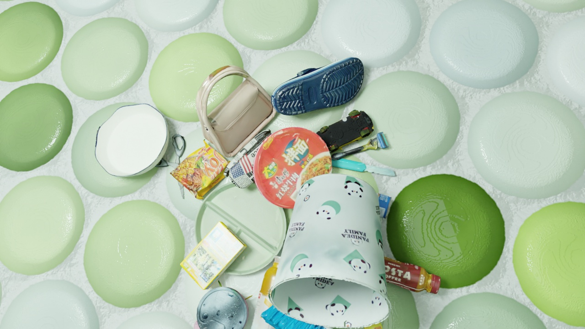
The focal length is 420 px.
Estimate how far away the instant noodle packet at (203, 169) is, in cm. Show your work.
Opposite edges: (184, 187), (219, 152)
Actual size parallel to the image plane ≈ 12.5 cm
Apparent size = sqrt((219 - 184)^2 + (187 - 152)^2) = 49 px
Depth = focal length * actual size / apparent size = 420 * 12.5 / 49 = 107.1 cm
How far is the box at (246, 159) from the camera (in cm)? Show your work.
Opposite edges: (271, 132), (231, 182)
Actual size parallel to the image plane ≈ 15.7 cm
Apparent size = sqrt((271 - 231)^2 + (182 - 132)^2) = 64 px
Depth = focal length * actual size / apparent size = 420 * 15.7 / 64 = 103.0 cm
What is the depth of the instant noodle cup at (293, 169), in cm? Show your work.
Opposite edges: (260, 192), (320, 136)
Actual size parallel to the image plane ≈ 19.6 cm
Apparent size = sqrt((320 - 260)^2 + (192 - 136)^2) = 82 px
Depth = focal length * actual size / apparent size = 420 * 19.6 / 82 = 100.4 cm
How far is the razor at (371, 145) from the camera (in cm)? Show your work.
Opposite edges: (331, 155), (387, 142)
Actual size parallel to the image plane ≈ 14.1 cm
Apparent size = sqrt((387 - 331)^2 + (155 - 142)^2) = 57 px
Depth = focal length * actual size / apparent size = 420 * 14.1 / 57 = 103.9 cm
